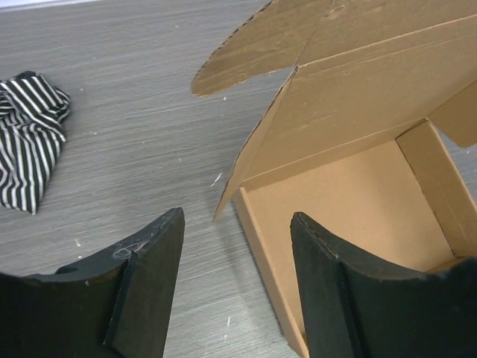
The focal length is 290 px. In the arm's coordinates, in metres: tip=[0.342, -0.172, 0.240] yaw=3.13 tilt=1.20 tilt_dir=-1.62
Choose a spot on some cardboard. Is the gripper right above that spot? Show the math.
Cardboard: pixel (345, 149)
Where the gripper would land: (218, 250)
Gap right in the image ≈ 0.154 m
Gap up in the image ≈ 0.122 m
Image right, in the arm's axes = (cos(yaw), sin(yaw)) = (cos(3.13), sin(3.13)) = (-1.000, 0.012)
Image up, in the arm's axes = (-sin(yaw), cos(yaw)) = (-0.012, -1.000)
Move = gap right * image right + gap up * image up = 0.154 * (-1.000, 0.012) + 0.122 * (-0.012, -1.000) = (-0.155, -0.120) m
Goal = tip + move = (0.342, -0.172) + (-0.155, -0.120) = (0.187, -0.292) m
Distance to move = sqrt((-0.155)^2 + (-0.120)^2) = 0.196 m
Lined up (within 0.02 m)? 0.196 >= 0.02, so no
